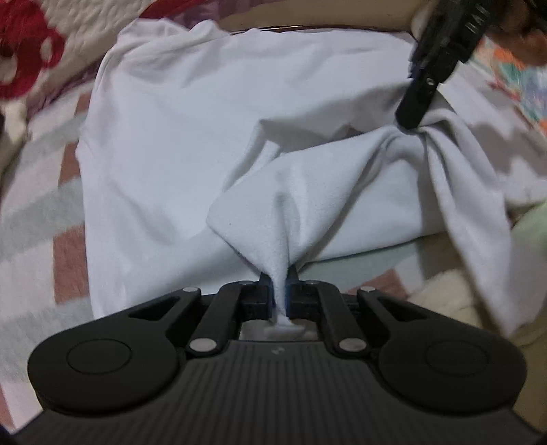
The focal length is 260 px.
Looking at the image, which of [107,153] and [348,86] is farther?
[348,86]

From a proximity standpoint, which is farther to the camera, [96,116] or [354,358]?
[96,116]

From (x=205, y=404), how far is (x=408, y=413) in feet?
0.138

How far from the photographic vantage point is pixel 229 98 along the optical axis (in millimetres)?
266

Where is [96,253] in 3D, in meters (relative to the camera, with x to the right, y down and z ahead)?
(-0.151, 0.035, 0.175)

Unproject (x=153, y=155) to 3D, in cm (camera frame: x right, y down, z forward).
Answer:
(-11.7, -5.4, 22.3)

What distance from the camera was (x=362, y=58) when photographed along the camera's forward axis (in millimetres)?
352

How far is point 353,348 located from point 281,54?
39.5 centimetres

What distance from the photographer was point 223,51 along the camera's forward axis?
0.304 metres

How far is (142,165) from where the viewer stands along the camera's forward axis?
0.217 m

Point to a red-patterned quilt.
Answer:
[27,58]

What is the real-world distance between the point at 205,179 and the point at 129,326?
159mm

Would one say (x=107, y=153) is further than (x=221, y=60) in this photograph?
No

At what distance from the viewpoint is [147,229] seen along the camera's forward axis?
7.24 inches

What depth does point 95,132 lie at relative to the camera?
0.774 feet

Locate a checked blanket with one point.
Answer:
(41, 219)

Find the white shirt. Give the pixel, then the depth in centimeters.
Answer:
(178, 144), 22.9 centimeters

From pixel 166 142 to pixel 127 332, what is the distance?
0.690 feet

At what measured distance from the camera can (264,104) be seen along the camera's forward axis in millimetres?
260

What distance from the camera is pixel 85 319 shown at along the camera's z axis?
0.496ft
